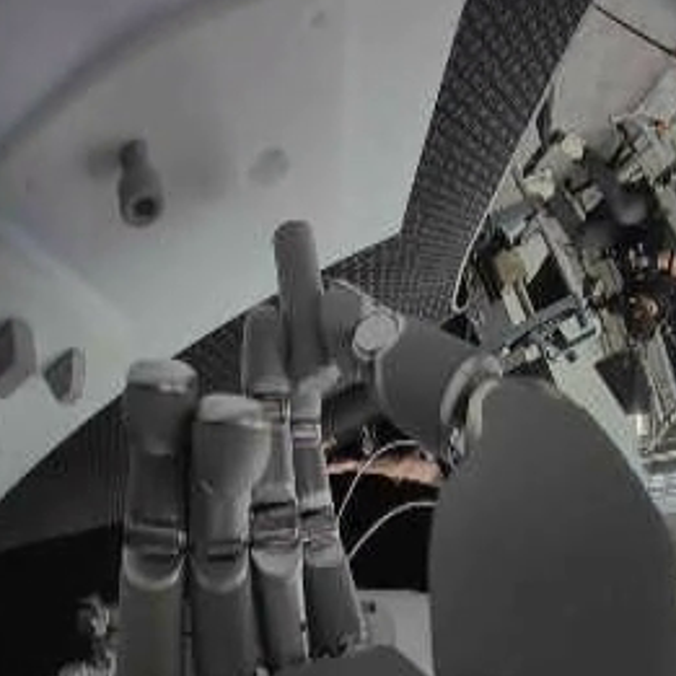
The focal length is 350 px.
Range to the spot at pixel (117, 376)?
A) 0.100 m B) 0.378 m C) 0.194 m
C) 0.194 m
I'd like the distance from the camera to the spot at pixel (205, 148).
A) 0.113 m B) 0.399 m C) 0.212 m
A) 0.113 m
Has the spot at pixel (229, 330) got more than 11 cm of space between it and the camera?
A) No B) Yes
B) Yes
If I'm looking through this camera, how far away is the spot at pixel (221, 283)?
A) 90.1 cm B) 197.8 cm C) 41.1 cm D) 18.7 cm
D) 18.7 cm
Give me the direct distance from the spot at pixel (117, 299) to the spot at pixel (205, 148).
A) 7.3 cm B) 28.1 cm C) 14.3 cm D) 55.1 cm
A) 7.3 cm
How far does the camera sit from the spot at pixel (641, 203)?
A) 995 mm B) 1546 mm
B) 1546 mm
